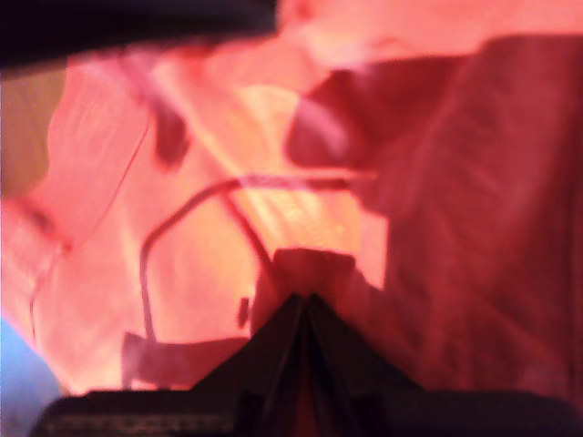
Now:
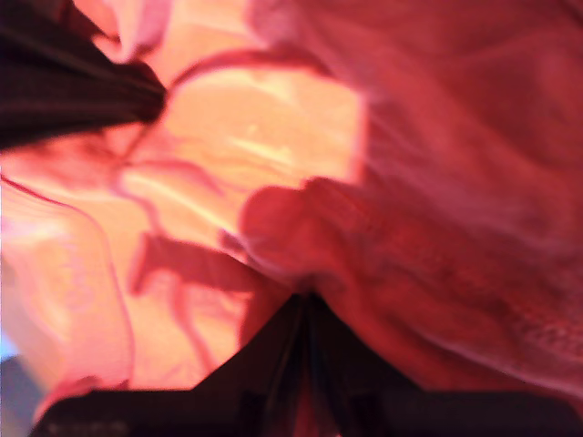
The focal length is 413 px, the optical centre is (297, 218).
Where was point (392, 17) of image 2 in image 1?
out of view
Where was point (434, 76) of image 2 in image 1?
out of view
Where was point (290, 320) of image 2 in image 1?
on the gripper
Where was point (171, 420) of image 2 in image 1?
on the gripper
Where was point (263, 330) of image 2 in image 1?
on the gripper
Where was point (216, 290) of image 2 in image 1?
out of view
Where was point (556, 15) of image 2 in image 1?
out of view
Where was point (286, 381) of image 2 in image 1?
on the gripper
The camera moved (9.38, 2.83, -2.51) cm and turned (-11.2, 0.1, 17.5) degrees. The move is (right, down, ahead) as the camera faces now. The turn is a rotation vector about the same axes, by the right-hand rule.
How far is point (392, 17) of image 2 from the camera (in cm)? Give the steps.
Match in image 1: out of view, so can't triangulate
Estimated depth ≈ 9.8 cm
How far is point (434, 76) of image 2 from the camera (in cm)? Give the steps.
Match in image 1: out of view, so can't triangulate
Estimated depth ≈ 9.7 cm
